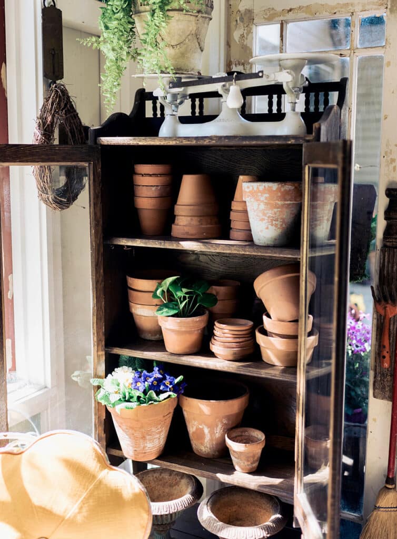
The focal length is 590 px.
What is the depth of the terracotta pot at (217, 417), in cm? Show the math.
Edges: (213, 379), (213, 458)
Physical size ~ 28.8 cm
Apparent size = 458 - 379 = 79 px
Depth = focal length * physical size / apparent size = 590 * 28.8 / 79 = 215.1 cm
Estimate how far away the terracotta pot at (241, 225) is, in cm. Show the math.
Edges: (230, 224), (250, 226)
Physical size ~ 6.8 cm
Apparent size = sqrt((250 - 230)**2 + (226 - 224)**2) = 20 px
Depth = focal length * physical size / apparent size = 590 * 6.8 / 20 = 200.6 cm
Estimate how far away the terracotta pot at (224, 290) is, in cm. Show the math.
Edges: (208, 289), (239, 289)
Physical size ~ 11.3 cm
Apparent size = 239 - 208 = 31 px
Depth = focal length * physical size / apparent size = 590 * 11.3 / 31 = 215.1 cm
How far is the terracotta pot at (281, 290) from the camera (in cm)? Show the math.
Edges: (253, 286), (315, 286)
Physical size ~ 20.7 cm
Apparent size = 315 - 253 = 62 px
Depth = focal length * physical size / apparent size = 590 * 20.7 / 62 = 197.0 cm
